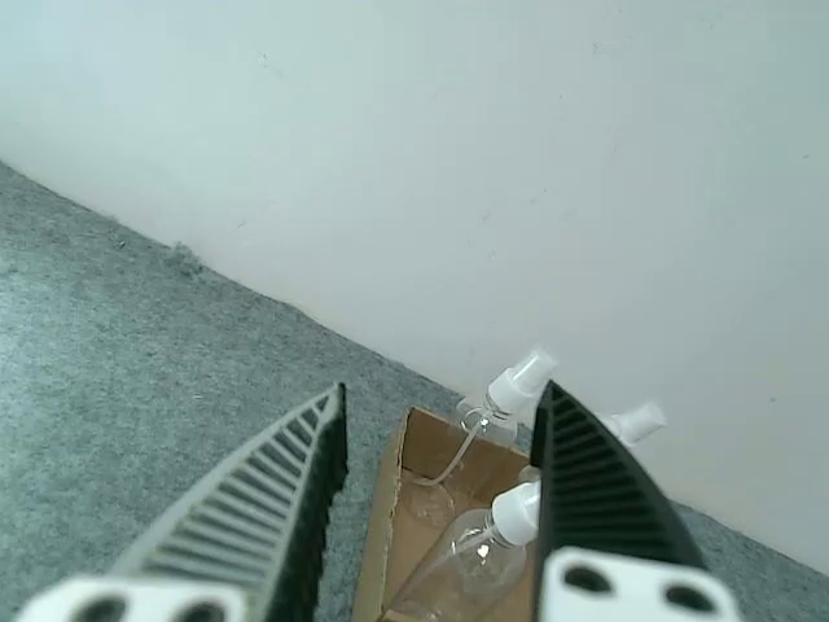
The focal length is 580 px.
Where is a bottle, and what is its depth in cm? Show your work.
Pixel: (476, 563)
Endpoints: (446, 531), (514, 585)
Size in the image = √((514 − 446)² + (585 − 531)²) = 87 px
Real size ≈ 4.1 cm
Depth = focal length × real size ÷ size in the image = 580 × 4.1 ÷ 87 = 27.3 cm
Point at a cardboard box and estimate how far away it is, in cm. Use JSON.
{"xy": [419, 433], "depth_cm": 40.6}
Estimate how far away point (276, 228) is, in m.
0.51
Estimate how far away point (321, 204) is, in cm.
49.0
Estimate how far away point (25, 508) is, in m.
0.27
